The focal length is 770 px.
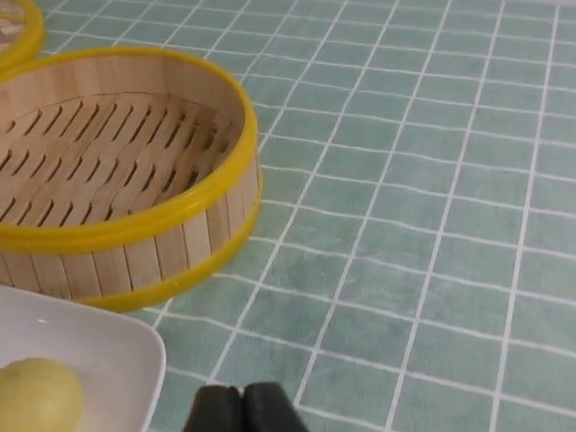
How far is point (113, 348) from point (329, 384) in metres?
0.121

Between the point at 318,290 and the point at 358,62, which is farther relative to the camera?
the point at 358,62

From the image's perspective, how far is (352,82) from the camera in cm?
67.1

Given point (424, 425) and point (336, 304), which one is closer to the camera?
point (424, 425)

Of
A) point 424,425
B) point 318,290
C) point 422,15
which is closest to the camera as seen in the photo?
point 424,425

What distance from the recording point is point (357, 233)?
518 millimetres

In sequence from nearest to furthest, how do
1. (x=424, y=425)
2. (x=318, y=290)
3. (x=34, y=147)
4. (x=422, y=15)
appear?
(x=424, y=425) → (x=318, y=290) → (x=34, y=147) → (x=422, y=15)

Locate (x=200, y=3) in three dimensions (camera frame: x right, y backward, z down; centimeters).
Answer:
(-9.3, -81.1, -22.3)

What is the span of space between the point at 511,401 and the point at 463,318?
61 mm

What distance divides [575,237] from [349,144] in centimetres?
17.6

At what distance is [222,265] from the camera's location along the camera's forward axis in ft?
1.622

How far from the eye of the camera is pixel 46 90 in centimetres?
58.9

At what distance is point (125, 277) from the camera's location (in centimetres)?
44.9

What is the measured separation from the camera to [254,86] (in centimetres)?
67.2

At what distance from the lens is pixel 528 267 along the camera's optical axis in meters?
0.490

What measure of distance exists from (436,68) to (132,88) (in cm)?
26.4

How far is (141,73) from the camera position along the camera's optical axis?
59.1 cm

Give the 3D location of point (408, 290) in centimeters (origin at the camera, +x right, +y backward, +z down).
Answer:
(7.3, -47.7, 4.6)

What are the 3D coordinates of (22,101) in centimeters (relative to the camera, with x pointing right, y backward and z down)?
(-20.5, -58.0, -8.9)

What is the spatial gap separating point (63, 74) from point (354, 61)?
0.854 ft

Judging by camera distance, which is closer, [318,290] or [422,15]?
[318,290]

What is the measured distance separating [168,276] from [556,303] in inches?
8.98

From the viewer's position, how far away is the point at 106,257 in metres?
0.436
